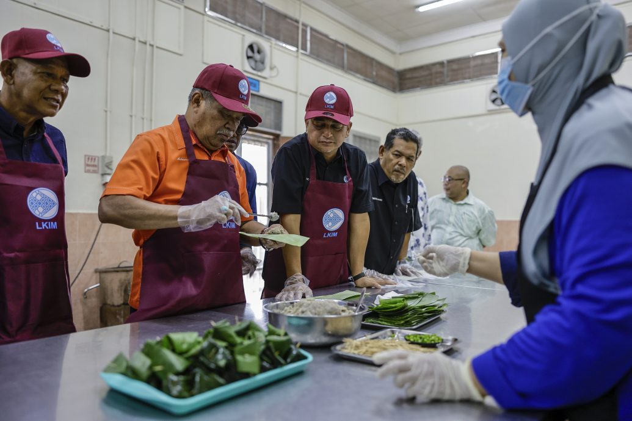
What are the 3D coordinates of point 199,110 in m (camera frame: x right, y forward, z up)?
(-0.51, 2.01, 0.44)

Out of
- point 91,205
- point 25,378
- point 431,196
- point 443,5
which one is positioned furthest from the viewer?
point 431,196

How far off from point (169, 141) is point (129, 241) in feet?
9.45

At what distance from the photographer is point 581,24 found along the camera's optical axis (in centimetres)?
109

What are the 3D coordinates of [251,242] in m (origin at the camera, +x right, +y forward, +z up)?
(-0.34, 2.40, -0.17)

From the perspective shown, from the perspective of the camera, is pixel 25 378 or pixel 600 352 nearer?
pixel 600 352

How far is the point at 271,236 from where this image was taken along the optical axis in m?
1.94

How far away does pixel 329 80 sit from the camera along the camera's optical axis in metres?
6.86

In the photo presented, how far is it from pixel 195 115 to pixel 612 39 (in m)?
1.54

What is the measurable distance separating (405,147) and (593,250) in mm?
2267

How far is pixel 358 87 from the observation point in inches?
294

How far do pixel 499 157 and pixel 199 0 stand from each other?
16.5ft

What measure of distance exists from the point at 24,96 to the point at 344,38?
5976 mm

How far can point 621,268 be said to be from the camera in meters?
0.89

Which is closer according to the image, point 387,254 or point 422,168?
point 387,254

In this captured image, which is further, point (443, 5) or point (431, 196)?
point (431, 196)

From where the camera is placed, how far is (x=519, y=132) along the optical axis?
7188 mm

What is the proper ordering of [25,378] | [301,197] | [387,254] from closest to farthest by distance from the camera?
[25,378] → [301,197] → [387,254]

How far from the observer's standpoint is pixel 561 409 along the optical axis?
1.07m

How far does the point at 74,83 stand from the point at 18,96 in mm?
2384

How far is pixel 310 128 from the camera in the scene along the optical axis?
257cm

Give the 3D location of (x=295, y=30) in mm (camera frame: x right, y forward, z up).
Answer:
(-284, 6309, 2466)

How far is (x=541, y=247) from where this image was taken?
1062mm
